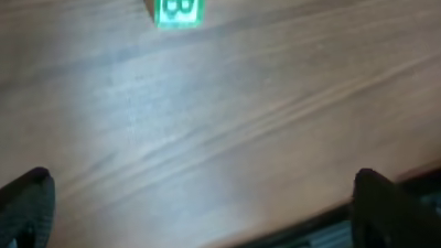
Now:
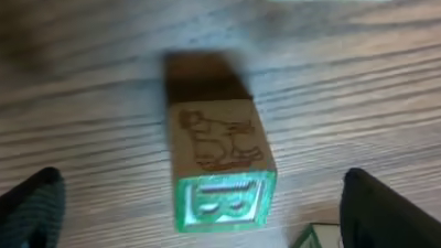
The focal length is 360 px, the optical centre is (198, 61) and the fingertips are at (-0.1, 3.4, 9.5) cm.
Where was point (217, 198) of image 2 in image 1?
[177, 2]
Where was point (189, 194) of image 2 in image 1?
out of view
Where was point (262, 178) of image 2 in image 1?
out of view
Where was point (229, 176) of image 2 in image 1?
out of view
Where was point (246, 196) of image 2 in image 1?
[190, 1]
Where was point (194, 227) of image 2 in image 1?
[165, 25]
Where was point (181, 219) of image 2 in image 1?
[158, 17]
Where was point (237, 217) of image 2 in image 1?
[187, 17]
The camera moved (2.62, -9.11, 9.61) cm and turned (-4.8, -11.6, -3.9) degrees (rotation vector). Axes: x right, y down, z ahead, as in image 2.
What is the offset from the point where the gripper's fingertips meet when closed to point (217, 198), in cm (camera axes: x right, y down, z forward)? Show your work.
Match in image 1: (177, 2)
Lens distortion: small
Corrected for the turn = (177, 2) rotated by (4.8, 11.6, 3.9) degrees = (256, -29)
Shift in y = -29 - 198 = -227 px
Pixels from centre = -29 - 61 = -90 px
Depth = (focal length * move down - pixels from centre * move ahead) / shift = (360 * (-9.11) - (-90) * 9.61) / (-227) = (-3279.6 - (-864.9)) / (-227) = -2414.7 / (-227) = 10.6 cm
Right of the camera = (x - centre x) * depth / focal length = (217 - 198) * 10.6 / 360 = 0.6 cm
Down from the camera = (y - centre y) * depth / focal length = (198 - 61) * 10.6 / 360 = 4.0 cm
Offset = (right, down, depth) - fingertips = (0.6, 4.0, 10.6) - (-0.1, 3.4, 9.5) = (0.7, 0.6, 1.1) cm
Would the fingertips close on that exact spot? maybe
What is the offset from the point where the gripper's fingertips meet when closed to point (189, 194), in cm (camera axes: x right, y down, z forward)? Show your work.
Match in image 1: out of view, so can't triangulate
Estimated depth ≈ 10.3 cm
Right of the camera = (x - centre x) * depth / focal length = (189 - 198) * 10.3 / 360 = -0.3 cm
Down from the camera = (y - centre y) * depth / focal length = (194 - 61) * 10.3 / 360 = 3.8 cm
Offset = (right, down, depth) - fingertips = (-0.3, 3.8, 10.3) - (-0.1, 3.4, 9.5) = (-0.2, 0.4, 0.8) cm
Would the fingertips close on that exact spot? yes
